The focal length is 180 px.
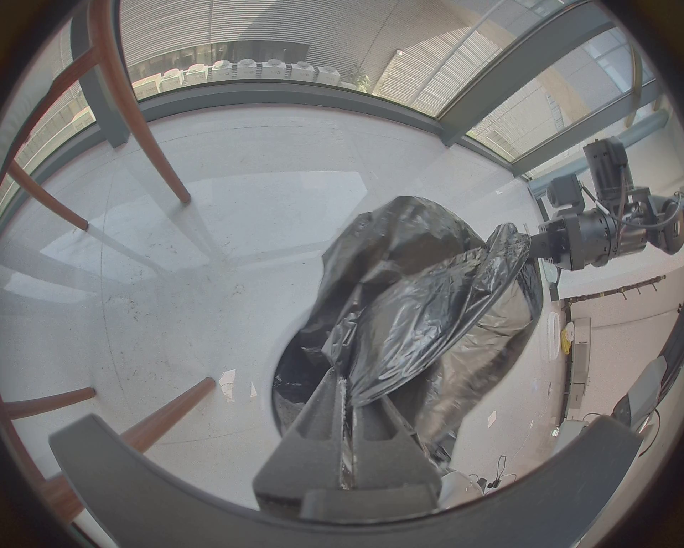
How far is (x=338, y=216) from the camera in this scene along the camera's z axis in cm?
45.1

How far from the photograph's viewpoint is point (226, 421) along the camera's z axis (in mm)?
281

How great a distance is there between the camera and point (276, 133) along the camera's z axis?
423 millimetres

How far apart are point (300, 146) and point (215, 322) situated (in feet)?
1.604

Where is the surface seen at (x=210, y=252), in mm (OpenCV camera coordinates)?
(-271, -46, 330)

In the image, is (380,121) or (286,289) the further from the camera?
(380,121)

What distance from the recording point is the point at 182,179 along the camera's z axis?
0.317 meters

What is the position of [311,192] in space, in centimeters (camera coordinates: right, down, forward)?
(-7.6, -20.5, 43.4)

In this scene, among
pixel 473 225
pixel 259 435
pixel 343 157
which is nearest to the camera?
pixel 259 435

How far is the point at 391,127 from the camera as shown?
0.613 m

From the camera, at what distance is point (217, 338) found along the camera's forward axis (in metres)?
0.313

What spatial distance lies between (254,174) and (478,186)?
1.081m

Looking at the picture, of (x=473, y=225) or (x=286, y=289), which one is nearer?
(x=286, y=289)

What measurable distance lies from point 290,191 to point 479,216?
0.853 m

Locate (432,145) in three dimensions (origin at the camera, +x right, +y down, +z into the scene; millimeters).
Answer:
(431, -612, 706)

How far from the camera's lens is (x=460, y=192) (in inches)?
27.75

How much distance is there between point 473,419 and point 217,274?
102.0 cm

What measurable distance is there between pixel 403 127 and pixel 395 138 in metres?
0.128

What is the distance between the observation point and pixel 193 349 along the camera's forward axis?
0.290 meters

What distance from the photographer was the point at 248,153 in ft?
1.268

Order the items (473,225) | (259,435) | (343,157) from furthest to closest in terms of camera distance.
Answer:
1. (473,225)
2. (343,157)
3. (259,435)

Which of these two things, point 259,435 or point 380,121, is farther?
point 380,121

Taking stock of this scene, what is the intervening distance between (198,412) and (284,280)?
34.8cm
